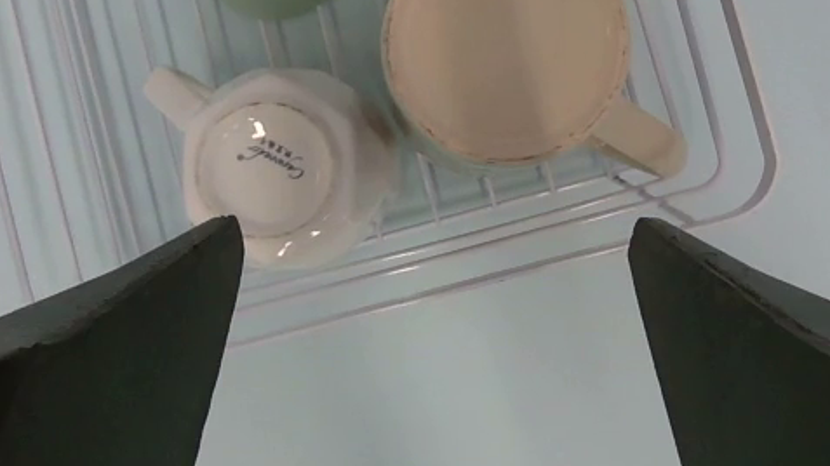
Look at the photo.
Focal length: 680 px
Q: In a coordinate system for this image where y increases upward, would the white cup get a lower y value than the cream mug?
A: Yes.
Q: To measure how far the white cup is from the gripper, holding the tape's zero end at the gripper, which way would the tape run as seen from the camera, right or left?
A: Left.
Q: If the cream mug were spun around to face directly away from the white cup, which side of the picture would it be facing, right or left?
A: Right.
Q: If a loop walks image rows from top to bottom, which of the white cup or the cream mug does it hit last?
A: The white cup.
